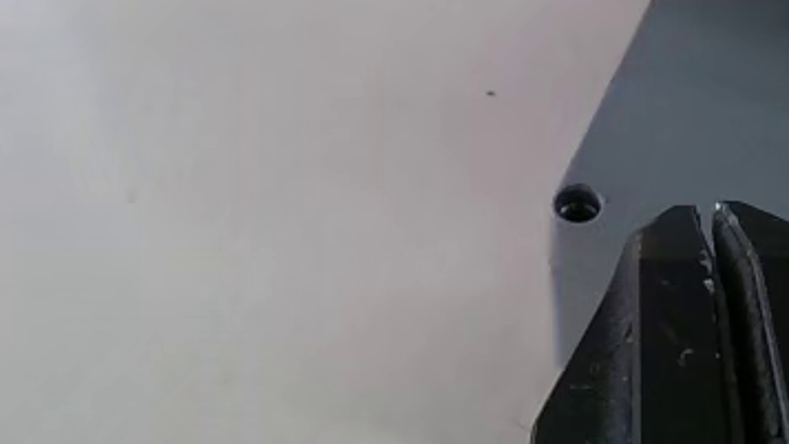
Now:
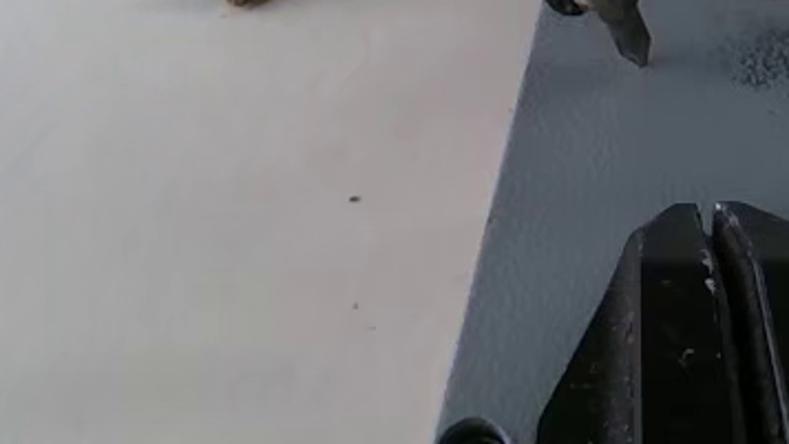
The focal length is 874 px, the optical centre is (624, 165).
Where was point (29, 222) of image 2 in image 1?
[254, 60]
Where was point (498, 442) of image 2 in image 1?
[593, 206]
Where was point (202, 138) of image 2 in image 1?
[386, 29]
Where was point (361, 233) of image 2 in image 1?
[492, 117]
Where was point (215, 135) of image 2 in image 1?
[396, 29]
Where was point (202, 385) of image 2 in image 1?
[361, 193]
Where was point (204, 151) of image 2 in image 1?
[386, 38]
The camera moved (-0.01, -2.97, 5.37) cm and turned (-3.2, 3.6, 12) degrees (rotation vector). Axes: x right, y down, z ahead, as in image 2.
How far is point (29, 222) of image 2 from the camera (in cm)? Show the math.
In image 1: (254, 60)
Lens distortion: too large to triangulate
Depth by eye ≈ 17.3 cm
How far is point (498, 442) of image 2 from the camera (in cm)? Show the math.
In image 1: (593, 206)
Lens distortion: small
Corrected for the turn = (593, 206) rotated by (3.2, -3.6, -12) degrees = (542, 169)
Disparity in y = 169 − 442 = -273 px
Pixels from centre = 169 − 165 = 4 px
Depth = (focal length × move down − pixels from centre × move ahead) ÷ disparity = (874 × (-2.97) − 4 × 5.37) ÷ (-273) = (-2595.78 − 21.48) ÷ (-273) = -2617.26 ÷ (-273) = 9.6 cm
